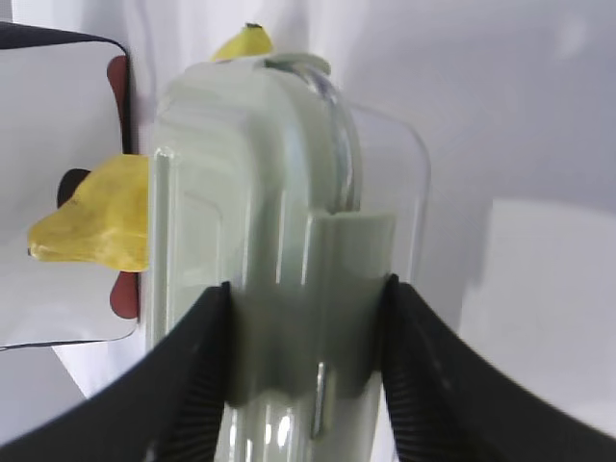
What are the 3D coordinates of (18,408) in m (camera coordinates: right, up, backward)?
(-0.710, -0.476, -1.157)

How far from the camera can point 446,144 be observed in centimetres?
15.9

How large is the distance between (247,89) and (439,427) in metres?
0.082

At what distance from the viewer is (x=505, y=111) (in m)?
0.142

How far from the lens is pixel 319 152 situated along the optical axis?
3.85 inches

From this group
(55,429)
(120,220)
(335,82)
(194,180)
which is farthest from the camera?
(120,220)

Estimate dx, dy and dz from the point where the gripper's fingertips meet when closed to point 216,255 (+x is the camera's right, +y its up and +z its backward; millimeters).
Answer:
(-23, 15, -1)

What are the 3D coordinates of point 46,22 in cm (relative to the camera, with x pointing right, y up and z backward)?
(-29.1, 21.1, -52.5)

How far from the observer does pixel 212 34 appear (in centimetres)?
26.5

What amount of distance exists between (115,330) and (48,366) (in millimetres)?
994

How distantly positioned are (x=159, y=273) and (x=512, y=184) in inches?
4.41

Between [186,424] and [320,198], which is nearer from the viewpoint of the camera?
[186,424]

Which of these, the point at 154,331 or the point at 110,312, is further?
the point at 110,312

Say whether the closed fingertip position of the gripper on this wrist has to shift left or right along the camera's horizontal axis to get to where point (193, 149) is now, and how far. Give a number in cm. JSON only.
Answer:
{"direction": "left", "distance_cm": 3.0}

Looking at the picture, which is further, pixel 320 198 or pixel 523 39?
pixel 523 39

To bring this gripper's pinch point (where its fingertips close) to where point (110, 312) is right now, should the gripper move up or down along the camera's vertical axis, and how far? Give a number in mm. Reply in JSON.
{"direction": "down", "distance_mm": 53}

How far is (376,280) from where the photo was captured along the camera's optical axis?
10.1cm

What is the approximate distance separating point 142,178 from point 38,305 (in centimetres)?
14.0

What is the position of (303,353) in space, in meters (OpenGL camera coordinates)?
(-0.001, -0.029, -0.098)

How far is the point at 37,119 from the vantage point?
0.315 metres

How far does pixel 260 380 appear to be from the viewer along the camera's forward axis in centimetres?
10.5

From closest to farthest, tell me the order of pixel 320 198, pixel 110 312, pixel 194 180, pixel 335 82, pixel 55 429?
1. pixel 55 429
2. pixel 320 198
3. pixel 194 180
4. pixel 335 82
5. pixel 110 312

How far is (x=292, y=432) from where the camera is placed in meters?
0.101

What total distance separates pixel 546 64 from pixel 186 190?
0.349 ft

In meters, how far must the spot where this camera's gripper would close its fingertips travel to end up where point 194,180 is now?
0.047

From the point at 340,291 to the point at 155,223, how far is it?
75 millimetres

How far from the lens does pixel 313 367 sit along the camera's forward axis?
0.320 ft
